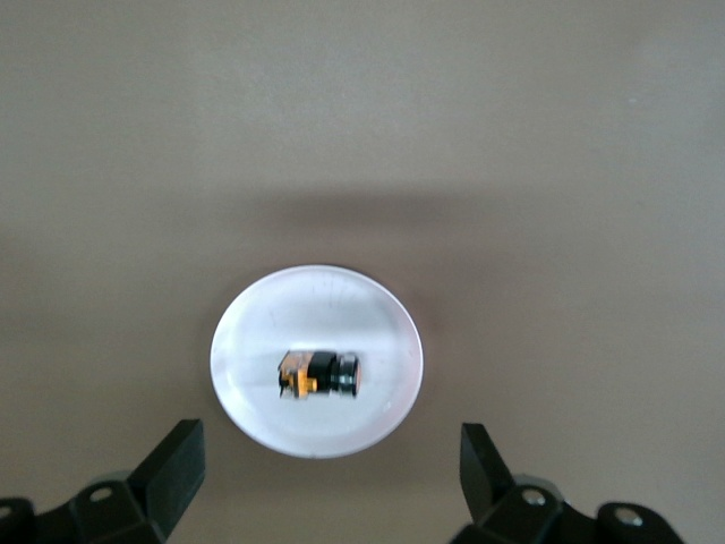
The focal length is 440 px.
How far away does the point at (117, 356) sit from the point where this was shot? ~39.4 centimeters
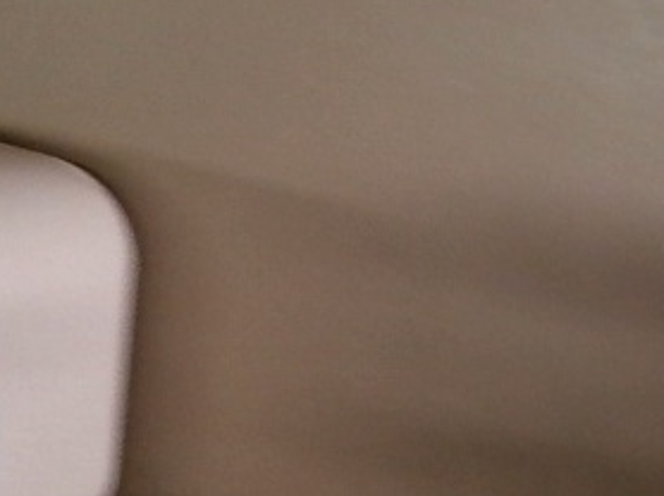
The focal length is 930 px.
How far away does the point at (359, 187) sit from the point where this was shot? ~43.2 centimeters
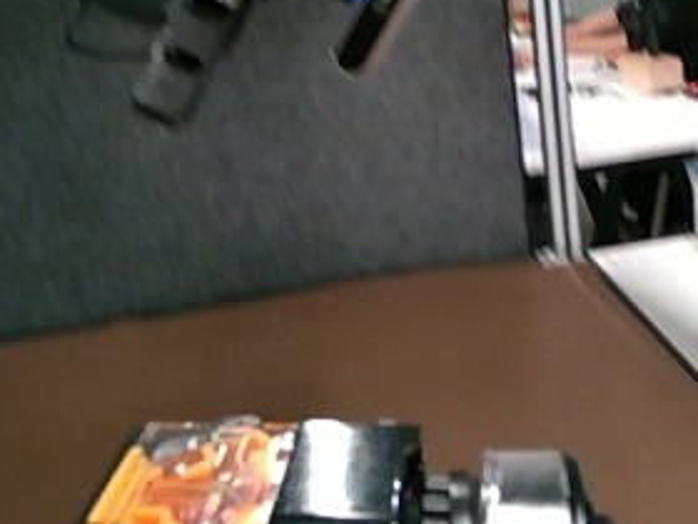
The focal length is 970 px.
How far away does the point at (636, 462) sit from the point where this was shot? ~92.9 centimeters
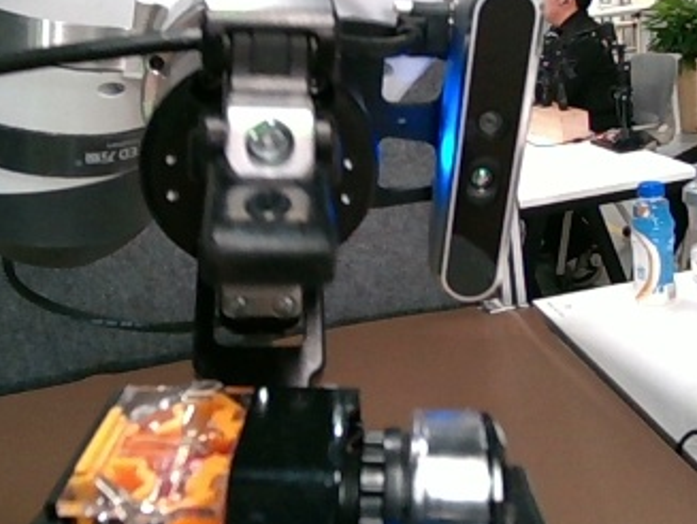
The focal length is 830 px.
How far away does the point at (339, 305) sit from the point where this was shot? ~140.8 centimeters
